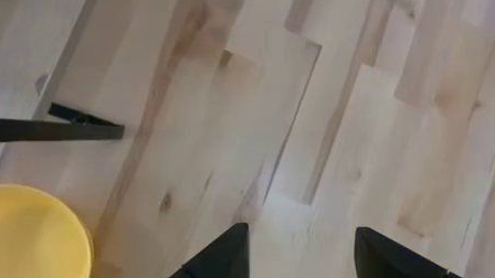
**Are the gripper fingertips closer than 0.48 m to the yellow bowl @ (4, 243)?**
yes

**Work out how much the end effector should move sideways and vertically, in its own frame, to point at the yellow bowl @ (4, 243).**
left 0.238 m / down 0.097 m

